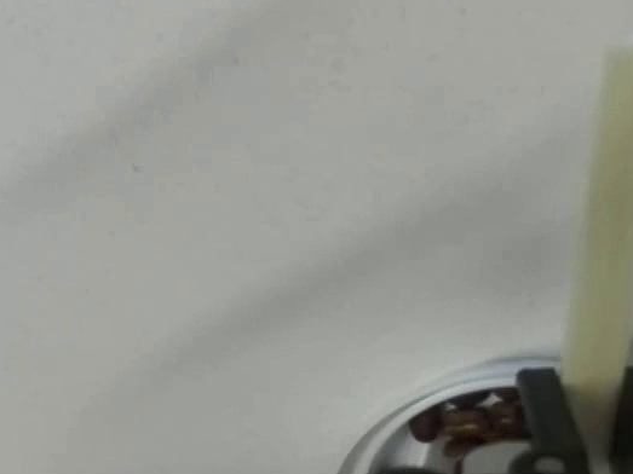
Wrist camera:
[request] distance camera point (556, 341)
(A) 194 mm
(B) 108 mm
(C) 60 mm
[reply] A
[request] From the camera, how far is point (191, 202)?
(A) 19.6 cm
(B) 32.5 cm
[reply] A
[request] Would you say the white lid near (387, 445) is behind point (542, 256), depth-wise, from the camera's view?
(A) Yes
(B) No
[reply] A
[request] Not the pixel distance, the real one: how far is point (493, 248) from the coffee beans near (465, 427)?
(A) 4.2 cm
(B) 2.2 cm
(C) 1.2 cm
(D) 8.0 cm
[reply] A
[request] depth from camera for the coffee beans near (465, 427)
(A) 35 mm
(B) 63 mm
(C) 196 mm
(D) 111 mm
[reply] C
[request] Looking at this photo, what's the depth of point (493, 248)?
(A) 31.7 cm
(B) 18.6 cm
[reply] B
